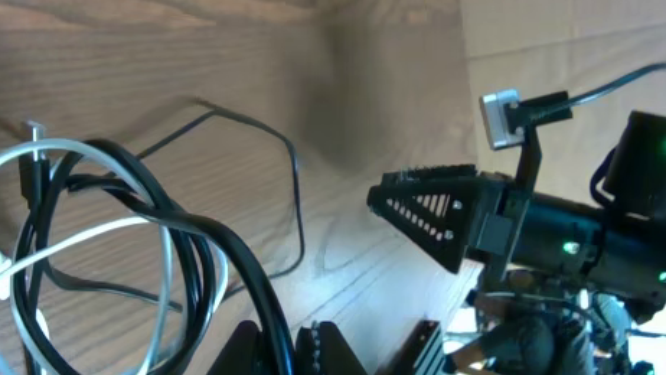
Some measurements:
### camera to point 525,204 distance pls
Around 30.6 cm

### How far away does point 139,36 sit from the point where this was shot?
Around 26.2 cm

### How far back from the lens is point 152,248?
Around 26.6 cm

